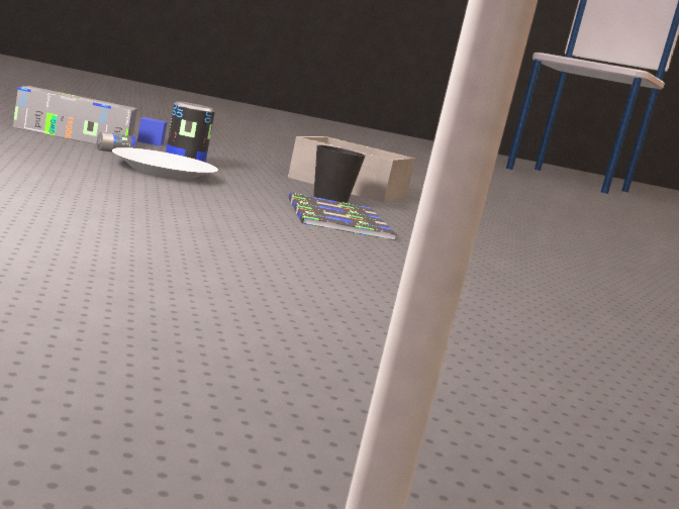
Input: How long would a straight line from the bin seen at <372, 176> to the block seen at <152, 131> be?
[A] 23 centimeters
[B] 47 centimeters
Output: [B] 47 centimeters
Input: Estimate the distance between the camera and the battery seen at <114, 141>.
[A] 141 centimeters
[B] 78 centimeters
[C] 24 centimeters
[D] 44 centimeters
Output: [A] 141 centimeters
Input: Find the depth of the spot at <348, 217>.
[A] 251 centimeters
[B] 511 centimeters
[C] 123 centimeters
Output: [C] 123 centimeters
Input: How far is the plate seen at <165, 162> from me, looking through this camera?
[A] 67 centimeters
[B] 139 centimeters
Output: [B] 139 centimeters
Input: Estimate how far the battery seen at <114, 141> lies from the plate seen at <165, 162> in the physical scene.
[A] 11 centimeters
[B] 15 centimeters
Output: [A] 11 centimeters
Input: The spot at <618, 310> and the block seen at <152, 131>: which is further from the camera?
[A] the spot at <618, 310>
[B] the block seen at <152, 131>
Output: [B] the block seen at <152, 131>
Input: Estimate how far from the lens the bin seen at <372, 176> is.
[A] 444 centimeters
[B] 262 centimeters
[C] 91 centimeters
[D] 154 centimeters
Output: [D] 154 centimeters
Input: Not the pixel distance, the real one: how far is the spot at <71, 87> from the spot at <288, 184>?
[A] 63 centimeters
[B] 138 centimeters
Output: [B] 138 centimeters
